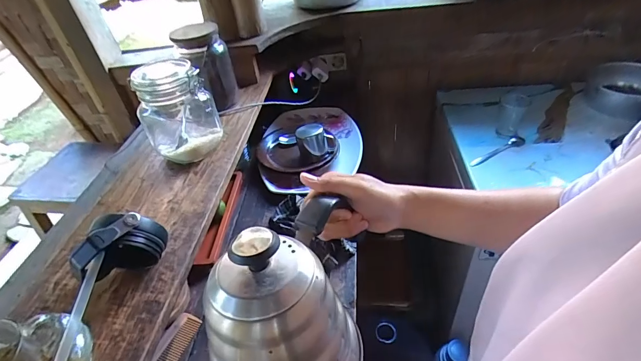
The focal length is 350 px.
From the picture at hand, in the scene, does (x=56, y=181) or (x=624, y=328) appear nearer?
(x=624, y=328)

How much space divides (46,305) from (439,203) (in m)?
0.480

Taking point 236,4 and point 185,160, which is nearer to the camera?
point 185,160

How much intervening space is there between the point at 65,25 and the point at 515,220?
4.389 feet

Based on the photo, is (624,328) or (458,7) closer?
(624,328)

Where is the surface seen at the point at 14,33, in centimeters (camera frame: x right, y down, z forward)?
(-98.7, -47.3, 111.6)

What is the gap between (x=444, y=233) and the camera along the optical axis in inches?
15.19

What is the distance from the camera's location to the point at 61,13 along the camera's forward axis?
1.059m

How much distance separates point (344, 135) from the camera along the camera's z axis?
2.893 ft

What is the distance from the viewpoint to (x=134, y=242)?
395 millimetres

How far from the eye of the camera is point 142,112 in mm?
567

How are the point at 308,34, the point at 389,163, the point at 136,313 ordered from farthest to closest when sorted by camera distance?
1. the point at 389,163
2. the point at 308,34
3. the point at 136,313

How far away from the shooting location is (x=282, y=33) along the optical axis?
0.824 metres

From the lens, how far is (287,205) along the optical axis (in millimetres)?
679

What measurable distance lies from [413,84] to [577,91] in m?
0.457

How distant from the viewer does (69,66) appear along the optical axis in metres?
1.163

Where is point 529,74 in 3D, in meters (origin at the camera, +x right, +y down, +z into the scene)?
(0.615, -0.313, 1.021)

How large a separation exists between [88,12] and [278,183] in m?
0.865

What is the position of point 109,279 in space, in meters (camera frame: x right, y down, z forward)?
(-0.267, 0.125, 0.438)

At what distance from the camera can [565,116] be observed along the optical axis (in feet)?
2.913

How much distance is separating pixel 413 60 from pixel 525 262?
932mm

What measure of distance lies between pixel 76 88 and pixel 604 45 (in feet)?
5.500

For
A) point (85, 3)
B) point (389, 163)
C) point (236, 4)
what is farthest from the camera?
point (389, 163)
